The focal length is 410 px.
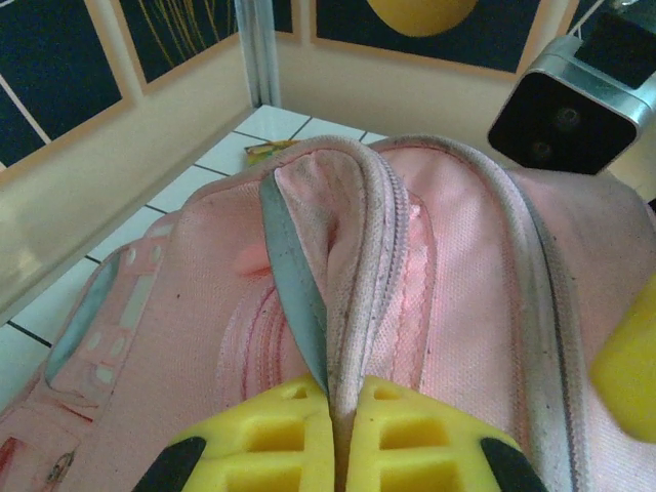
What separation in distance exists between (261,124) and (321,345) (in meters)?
0.64

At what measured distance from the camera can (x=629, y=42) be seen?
12.2cm

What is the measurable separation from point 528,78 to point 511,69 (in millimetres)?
492

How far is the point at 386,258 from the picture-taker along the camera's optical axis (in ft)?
0.28

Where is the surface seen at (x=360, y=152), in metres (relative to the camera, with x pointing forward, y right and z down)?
(0.104, 0.009, -0.025)

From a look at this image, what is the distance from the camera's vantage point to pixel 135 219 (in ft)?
1.69

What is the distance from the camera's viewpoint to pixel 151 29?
0.51m

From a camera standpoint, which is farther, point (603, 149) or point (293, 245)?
point (603, 149)

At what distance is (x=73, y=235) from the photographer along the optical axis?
0.49 metres

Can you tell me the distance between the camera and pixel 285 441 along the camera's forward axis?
0.237 feet

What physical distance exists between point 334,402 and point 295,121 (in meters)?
0.65

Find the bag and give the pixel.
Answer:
(206, 308)

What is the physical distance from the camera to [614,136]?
13.5 cm

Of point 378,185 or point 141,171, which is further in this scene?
point 141,171

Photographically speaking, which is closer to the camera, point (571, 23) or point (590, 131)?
point (590, 131)

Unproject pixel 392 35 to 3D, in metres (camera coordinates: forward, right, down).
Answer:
(0.594, 0.097, -0.314)

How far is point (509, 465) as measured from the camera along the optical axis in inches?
2.27
